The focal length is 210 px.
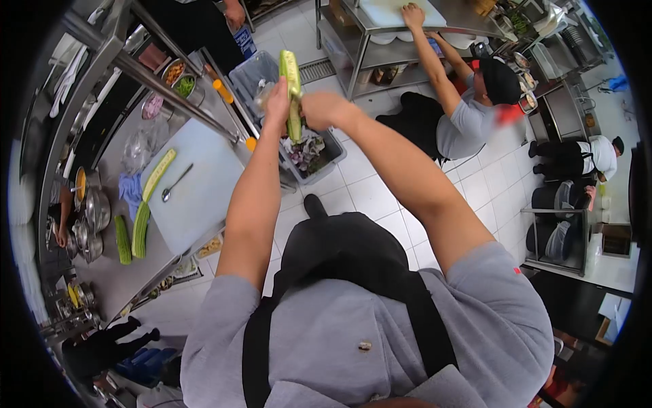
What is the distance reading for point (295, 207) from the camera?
1378 mm

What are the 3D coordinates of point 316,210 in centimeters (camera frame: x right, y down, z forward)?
(-8.2, 10.2, 137.7)

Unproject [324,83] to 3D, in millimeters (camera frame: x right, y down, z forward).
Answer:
(-32, -839, 1428)

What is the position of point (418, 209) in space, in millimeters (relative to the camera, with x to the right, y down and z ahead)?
(131, 22, 284)

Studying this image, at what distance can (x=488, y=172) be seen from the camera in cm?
150.0

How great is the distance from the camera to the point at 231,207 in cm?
32.5

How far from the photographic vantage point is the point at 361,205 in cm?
142.1

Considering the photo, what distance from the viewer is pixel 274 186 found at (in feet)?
1.22

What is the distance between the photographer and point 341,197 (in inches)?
56.70

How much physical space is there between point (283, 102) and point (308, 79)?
4.318ft

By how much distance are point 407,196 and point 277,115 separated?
0.30 metres

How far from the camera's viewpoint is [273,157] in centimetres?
39.4

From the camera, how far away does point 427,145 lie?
62.68 inches

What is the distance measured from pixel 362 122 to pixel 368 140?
1.27 inches

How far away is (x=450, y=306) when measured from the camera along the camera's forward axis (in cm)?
15.3
